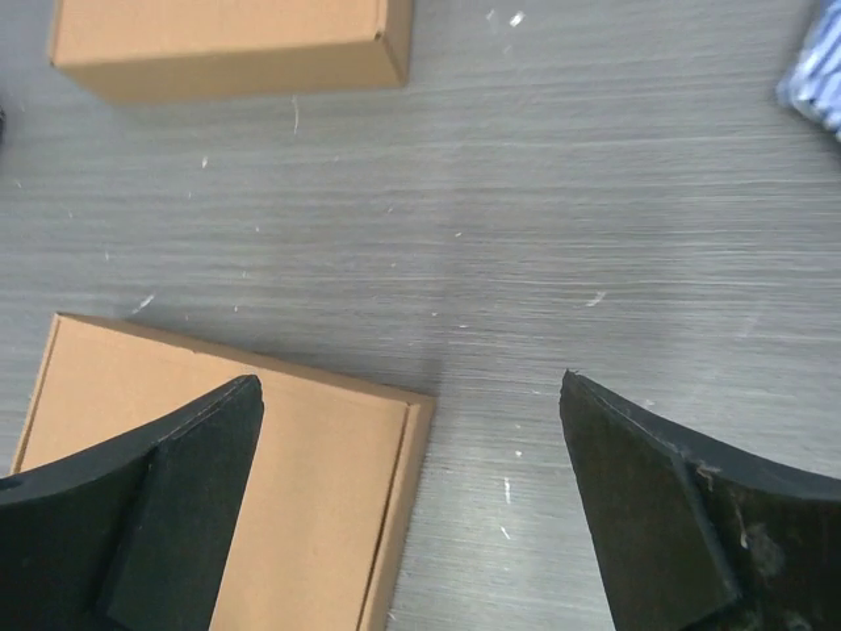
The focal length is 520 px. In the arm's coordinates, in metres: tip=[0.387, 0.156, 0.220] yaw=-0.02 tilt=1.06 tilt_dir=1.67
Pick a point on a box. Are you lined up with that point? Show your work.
Box: pixel (147, 51)
Spot straight below the gripper: (474, 400)
Gap right in the picture ~ -0.221 m
Gap up in the picture ~ 0.245 m
Picture right, in the arm's axes = (cos(yaw), sin(yaw)) = (cos(-0.02), sin(-0.02)) = (1.000, -0.020)
Picture up, in the arm's axes = (-sin(yaw), cos(yaw)) = (0.020, 1.000)
Move = gap right * picture right + gap up * picture up = -0.221 * (1.000, -0.020) + 0.245 * (0.020, 1.000) = (-0.216, 0.249) m
Target = tip + move = (0.387, 0.156) + (-0.216, 0.249) = (0.171, 0.405) m
Distance to move = sqrt((-0.216)**2 + 0.249**2) = 0.330 m
Lined up (within 0.02 m)? 0.330 >= 0.02, so no
